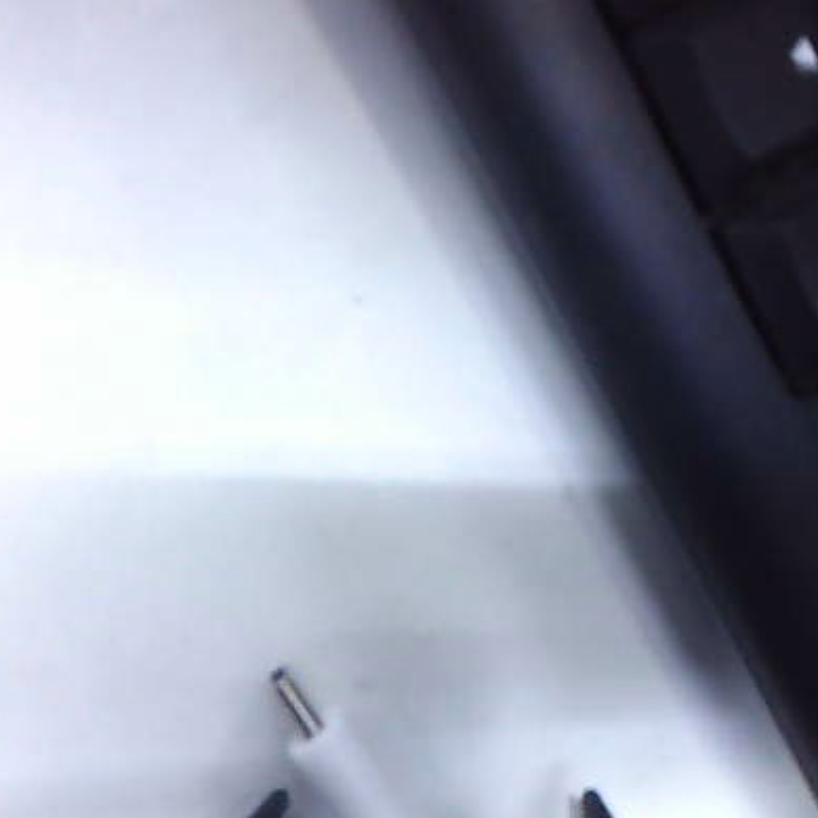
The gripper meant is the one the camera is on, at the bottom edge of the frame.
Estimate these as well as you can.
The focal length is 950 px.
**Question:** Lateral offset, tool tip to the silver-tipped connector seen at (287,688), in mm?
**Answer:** left: 16 mm

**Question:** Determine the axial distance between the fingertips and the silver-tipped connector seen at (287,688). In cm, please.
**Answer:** approximately 1.0 cm

